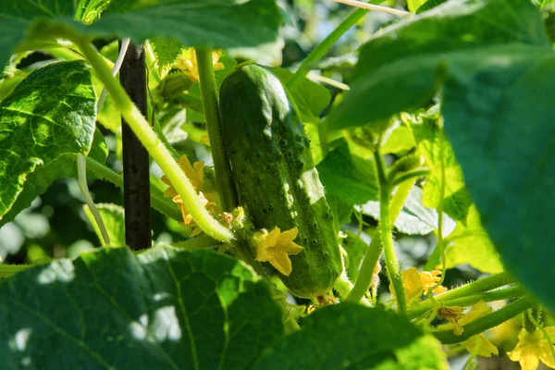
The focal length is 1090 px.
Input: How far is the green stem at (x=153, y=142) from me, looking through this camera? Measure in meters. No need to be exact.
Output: 0.48
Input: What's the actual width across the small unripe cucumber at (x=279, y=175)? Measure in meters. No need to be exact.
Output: 0.04
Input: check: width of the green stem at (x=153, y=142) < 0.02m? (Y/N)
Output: Y
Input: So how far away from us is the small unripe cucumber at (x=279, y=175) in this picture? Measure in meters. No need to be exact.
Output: 0.56
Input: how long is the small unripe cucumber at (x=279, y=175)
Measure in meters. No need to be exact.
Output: 0.12
